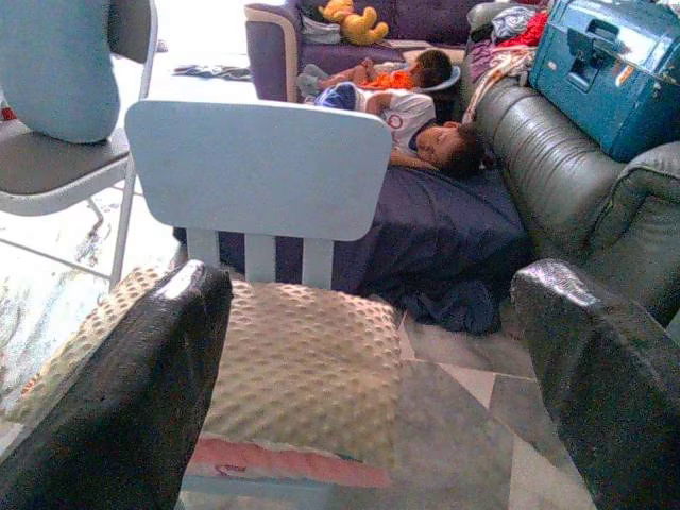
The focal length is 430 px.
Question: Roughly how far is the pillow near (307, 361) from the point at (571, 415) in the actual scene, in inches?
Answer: 18.3 inches

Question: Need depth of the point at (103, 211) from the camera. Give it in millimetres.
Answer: 1396 millimetres

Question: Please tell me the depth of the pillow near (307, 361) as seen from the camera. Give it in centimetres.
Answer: 52.7 centimetres

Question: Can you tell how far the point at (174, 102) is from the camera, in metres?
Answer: 0.567 metres

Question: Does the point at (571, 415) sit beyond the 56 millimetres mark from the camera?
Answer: yes

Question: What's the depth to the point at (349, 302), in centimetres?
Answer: 64.1 centimetres

